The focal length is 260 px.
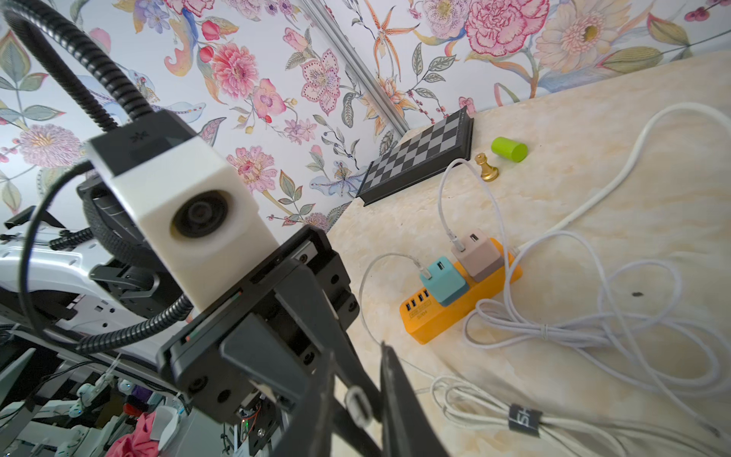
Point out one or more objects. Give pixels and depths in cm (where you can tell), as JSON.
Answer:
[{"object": "orange power strip", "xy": [463, 313], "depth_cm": 32.1}, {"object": "white charging cable plug", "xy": [358, 404]}, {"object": "teal charger", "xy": [442, 282], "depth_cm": 29.7}, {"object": "beige charger", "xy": [476, 258], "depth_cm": 28.8}]

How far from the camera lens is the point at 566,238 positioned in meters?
0.30

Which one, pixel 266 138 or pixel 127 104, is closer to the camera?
pixel 127 104

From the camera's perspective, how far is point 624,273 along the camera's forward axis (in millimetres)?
243

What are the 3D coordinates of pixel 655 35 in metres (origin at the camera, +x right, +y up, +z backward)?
(0.427, 0.244, -0.363)

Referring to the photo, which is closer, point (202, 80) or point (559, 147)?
point (559, 147)

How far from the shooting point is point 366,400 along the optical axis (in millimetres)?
93

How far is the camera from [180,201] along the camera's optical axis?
0.08 metres

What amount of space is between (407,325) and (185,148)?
1.059 ft

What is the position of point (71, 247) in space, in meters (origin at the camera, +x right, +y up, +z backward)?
(-0.275, -0.026, -0.246)

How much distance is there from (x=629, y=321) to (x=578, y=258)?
0.232 ft

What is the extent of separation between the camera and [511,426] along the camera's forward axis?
221 millimetres

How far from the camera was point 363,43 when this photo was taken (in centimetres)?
75.1

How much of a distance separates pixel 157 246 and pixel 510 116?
620 millimetres

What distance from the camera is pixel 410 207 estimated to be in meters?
0.57

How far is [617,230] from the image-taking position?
0.27 metres

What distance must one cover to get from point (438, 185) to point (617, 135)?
27.5 cm

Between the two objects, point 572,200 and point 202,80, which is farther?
point 202,80
